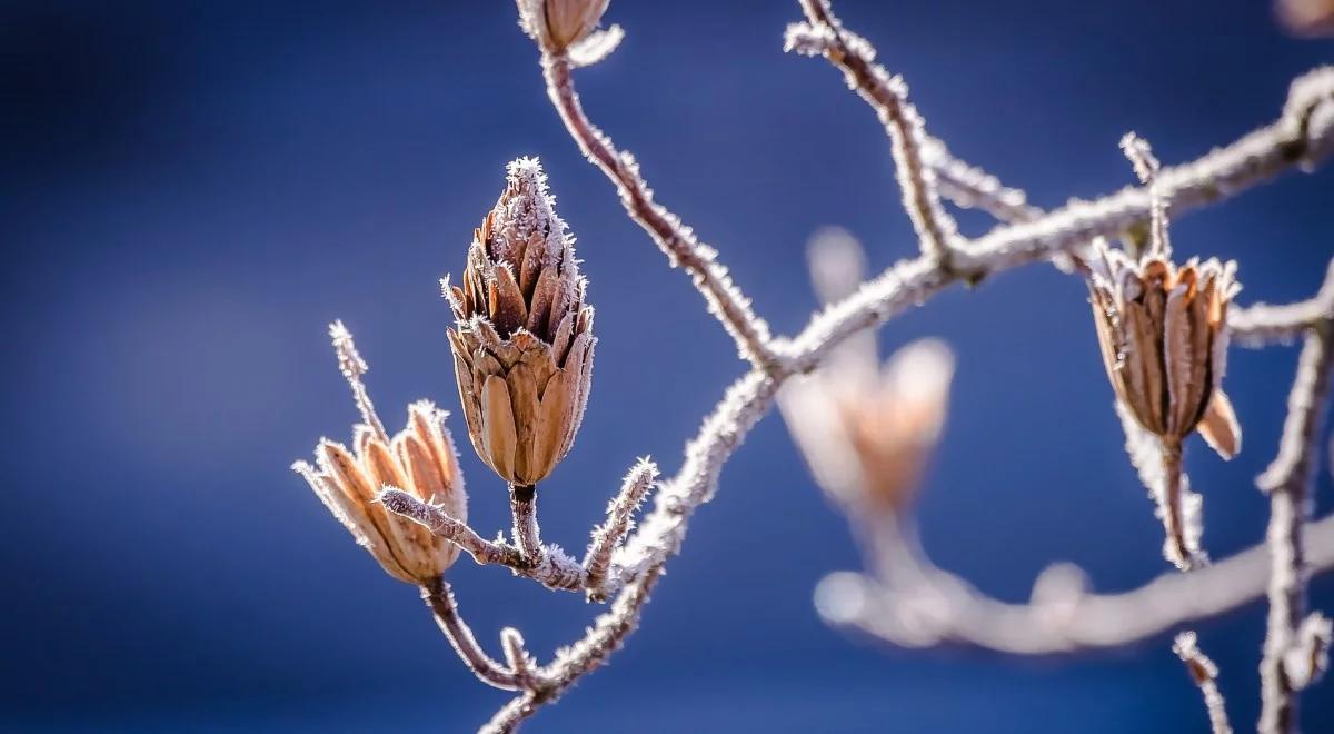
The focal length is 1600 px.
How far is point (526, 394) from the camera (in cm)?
26.6
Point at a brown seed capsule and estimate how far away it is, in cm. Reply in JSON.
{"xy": [521, 333], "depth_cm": 26.1}
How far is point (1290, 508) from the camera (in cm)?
34.2
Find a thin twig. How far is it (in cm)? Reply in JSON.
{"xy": [659, 219], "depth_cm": 32.1}
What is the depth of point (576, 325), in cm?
26.6
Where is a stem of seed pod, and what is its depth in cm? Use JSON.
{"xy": [1174, 505], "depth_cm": 31.4}
